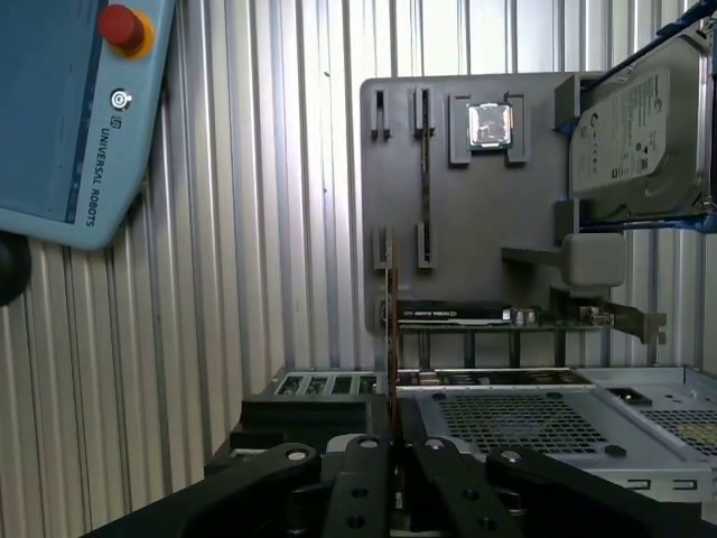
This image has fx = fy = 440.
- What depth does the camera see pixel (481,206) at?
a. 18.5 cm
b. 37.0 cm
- b.
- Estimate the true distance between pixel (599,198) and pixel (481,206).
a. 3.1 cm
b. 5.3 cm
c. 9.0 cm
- c.
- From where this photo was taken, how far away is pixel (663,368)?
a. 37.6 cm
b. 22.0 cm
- a.
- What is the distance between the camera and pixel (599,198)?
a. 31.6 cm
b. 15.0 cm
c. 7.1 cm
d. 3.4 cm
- a.
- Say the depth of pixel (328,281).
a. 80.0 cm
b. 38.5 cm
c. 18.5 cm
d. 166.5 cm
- b.
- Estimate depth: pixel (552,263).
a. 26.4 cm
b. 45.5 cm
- a.
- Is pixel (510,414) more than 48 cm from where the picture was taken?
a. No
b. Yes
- a.
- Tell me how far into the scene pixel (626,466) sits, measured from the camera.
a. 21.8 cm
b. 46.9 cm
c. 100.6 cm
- a.
